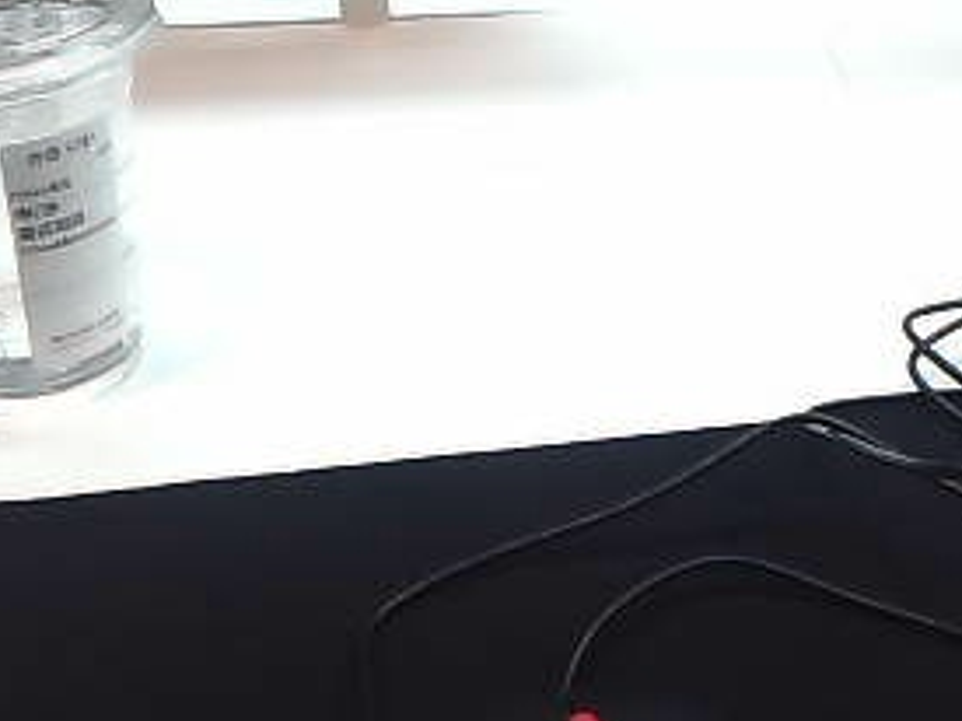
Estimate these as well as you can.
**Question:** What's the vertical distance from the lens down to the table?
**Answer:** The camera is 24.0 centimetres above the table.

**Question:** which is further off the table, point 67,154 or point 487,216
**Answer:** The one that's higher is point 67,154.

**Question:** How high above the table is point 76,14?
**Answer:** Measured up from the table, point 76,14 is at 10.9 centimetres.

